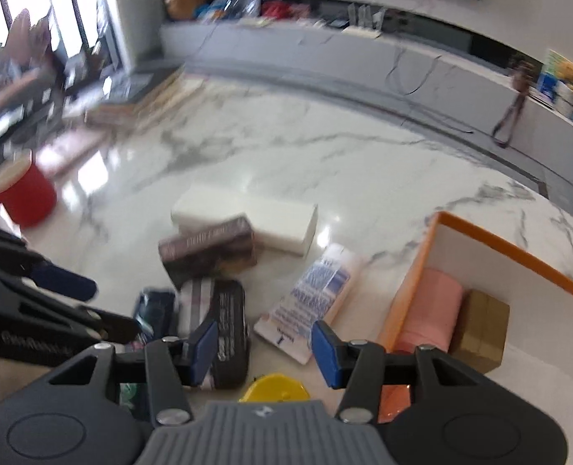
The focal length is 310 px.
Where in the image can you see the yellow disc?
[275,387]

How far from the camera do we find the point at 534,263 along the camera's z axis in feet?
0.617

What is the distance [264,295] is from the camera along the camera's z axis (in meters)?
0.306

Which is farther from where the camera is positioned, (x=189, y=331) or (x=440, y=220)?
(x=189, y=331)

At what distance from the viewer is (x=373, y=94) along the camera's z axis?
158.1 centimetres

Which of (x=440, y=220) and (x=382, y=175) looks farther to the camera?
(x=382, y=175)

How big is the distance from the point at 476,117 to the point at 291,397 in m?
1.698

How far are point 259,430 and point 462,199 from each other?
453mm

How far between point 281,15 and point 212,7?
0.543m

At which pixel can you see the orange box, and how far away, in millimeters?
(520, 256), 193 millimeters

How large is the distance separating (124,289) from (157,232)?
8.6 centimetres

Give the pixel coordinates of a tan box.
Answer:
(479, 331)

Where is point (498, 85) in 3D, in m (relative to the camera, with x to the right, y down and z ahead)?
(1.070, -0.751, 1.171)

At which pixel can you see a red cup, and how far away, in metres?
(23,194), 0.330 metres

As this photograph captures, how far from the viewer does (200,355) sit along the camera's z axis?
100 millimetres

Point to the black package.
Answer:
(221, 327)

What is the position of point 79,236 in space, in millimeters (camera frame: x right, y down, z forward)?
(-282, 1, 360)

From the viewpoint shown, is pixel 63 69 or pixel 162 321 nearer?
pixel 162 321

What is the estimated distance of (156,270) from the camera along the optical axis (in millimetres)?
325

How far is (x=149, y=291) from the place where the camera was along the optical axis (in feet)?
0.896

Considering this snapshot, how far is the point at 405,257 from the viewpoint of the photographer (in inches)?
13.26

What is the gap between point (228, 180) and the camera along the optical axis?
425mm

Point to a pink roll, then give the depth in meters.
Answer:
(433,310), 0.230 meters
